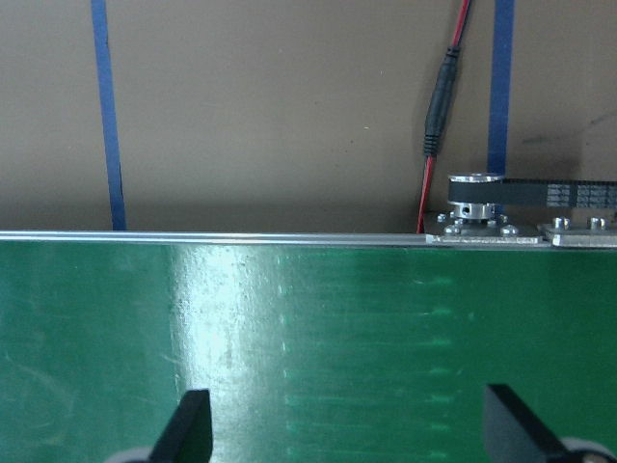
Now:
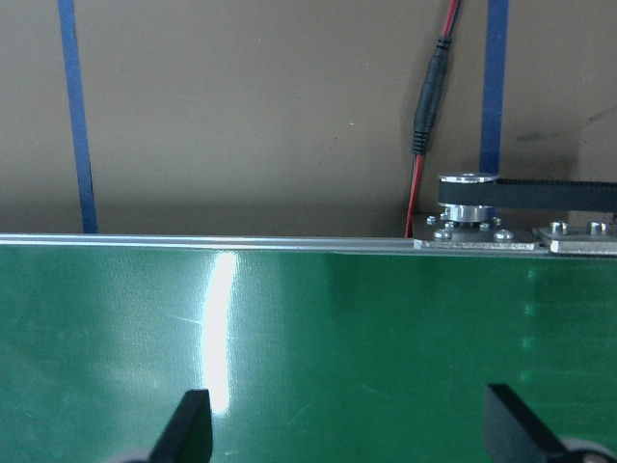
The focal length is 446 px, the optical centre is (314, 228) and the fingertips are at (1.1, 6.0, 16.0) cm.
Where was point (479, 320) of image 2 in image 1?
[486, 312]
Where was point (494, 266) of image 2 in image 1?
[500, 259]
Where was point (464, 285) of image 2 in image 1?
[472, 277]
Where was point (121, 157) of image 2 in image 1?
[150, 160]
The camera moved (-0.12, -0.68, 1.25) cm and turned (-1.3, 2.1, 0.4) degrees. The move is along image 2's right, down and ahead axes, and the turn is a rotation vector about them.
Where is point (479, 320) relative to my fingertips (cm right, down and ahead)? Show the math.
Same point in image 1: (486, 312)
Lens distortion: small
Corrected for the turn = (486, 312) rotated by (1.3, -2.1, -0.4) degrees = (467, 299)
Parallax in y = 299 − 320 = -21 px
Pixels from centre = 299 − 228 = 71 px
Depth = (focal length × move down − pixels from centre × move ahead) ÷ parallax = (446 × (-0.68) − 71 × 1.25) ÷ (-21) = (-303.28 − 88.75) ÷ (-21) = -392.03 ÷ (-21) = 18.7 cm
Right of the camera = (x − centre x) × depth ÷ focal length = (479 − 314) × 18.7 ÷ 446 = 6.9 cm
Down from the camera = (y − centre y) × depth ÷ focal length = (320 − 228) × 18.7 ÷ 446 = 3.9 cm
Offset = (right, down, depth) − fingertips = (6.9, 3.9, 18.7) − (1.1, 6.0, 16.0) = (5.8, -2.1, 2.7) cm
Is that point where the fingertips would close? no
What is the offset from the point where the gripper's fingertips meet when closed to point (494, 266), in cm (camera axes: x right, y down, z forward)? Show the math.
Same point in image 1: (500, 259)
Lens distortion: small
Corrected for the turn = (500, 259) rotated by (1.3, -2.1, -0.4) degrees = (481, 247)
Parallax in y = 247 − 266 = -19 px
Pixels from centre = 247 − 228 = 19 px
Depth = (focal length × move down − pixels from centre × move ahead) ÷ parallax = (446 × (-0.68) − 19 × 1.25) ÷ (-19) = (-303.28 − 23.75) ÷ (-19) = -327.03 ÷ (-19) = 17.2 cm
Right of the camera = (x − centre x) × depth ÷ focal length = (494 − 314) × 17.2 ÷ 446 = 6.9 cm
Down from the camera = (y − centre y) × depth ÷ focal length = (266 − 228) × 17.2 ÷ 446 = 1.5 cm
Offset = (right, down, depth) − fingertips = (6.9, 1.5, 17.2) − (1.1, 6.0, 16.0) = (5.8, -4.5, 1.2) cm
Is that point where the fingertips would close? no
